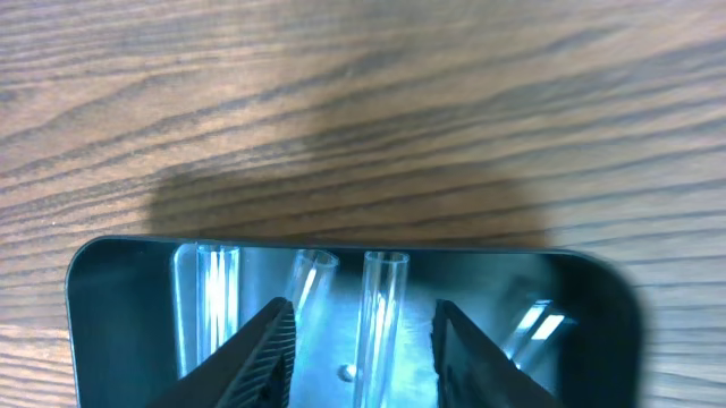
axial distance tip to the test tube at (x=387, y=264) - 4.7 cm.
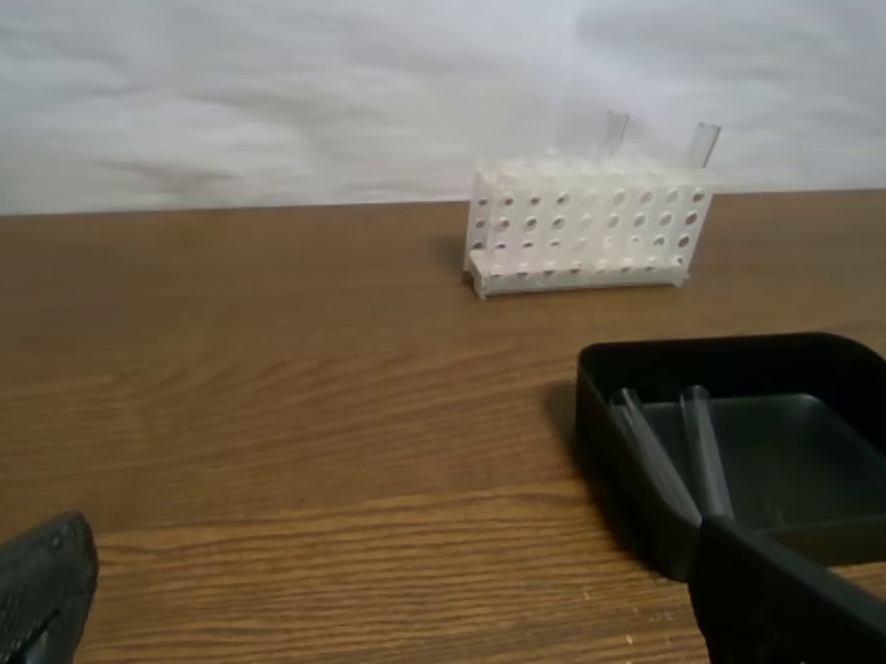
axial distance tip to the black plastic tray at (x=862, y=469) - 20.1 cm.
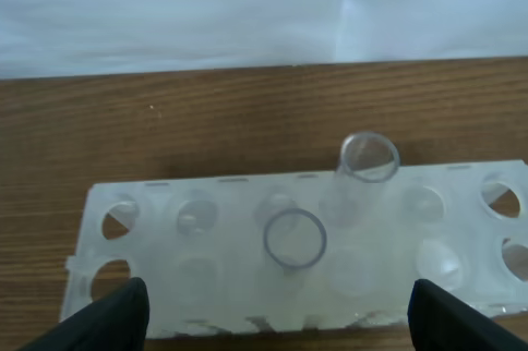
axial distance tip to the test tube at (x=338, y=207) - 4.8 cm.
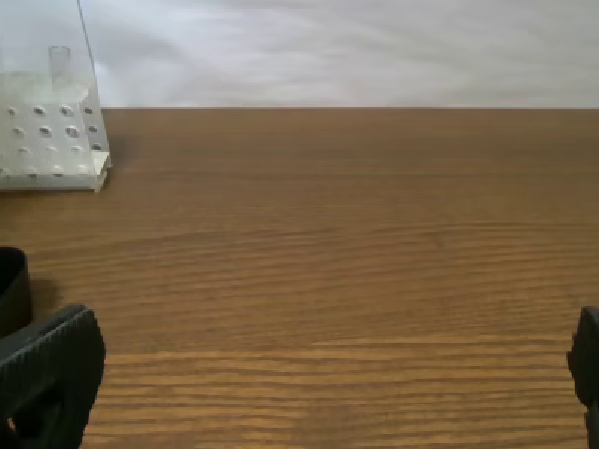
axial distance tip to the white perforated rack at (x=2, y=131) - 28.2 cm.
